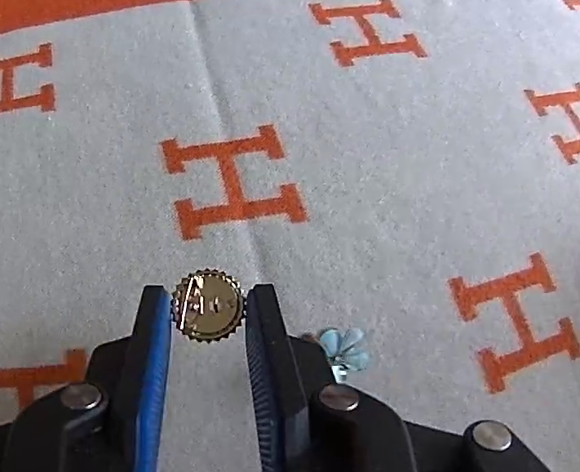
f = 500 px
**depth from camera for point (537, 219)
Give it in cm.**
19.2 centimetres

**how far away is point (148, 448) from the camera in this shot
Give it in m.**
0.074 metres

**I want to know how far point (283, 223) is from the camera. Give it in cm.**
18.0 centimetres

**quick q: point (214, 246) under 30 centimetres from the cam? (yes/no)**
yes

